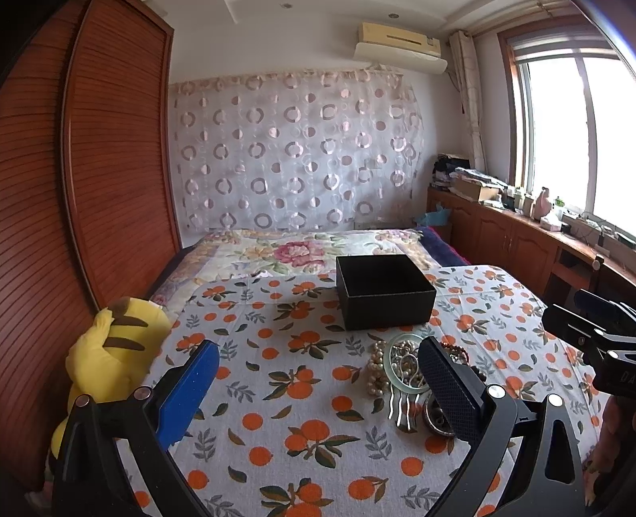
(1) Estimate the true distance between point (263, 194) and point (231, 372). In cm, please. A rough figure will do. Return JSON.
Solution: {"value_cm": 202}
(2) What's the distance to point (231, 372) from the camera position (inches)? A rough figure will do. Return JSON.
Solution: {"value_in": 10}
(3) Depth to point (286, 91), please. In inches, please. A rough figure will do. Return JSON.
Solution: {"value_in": 70}
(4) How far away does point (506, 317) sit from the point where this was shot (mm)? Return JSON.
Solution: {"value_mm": 320}
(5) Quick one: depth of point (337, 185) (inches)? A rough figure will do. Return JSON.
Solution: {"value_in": 85}
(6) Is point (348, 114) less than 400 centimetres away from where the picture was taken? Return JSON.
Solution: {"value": true}
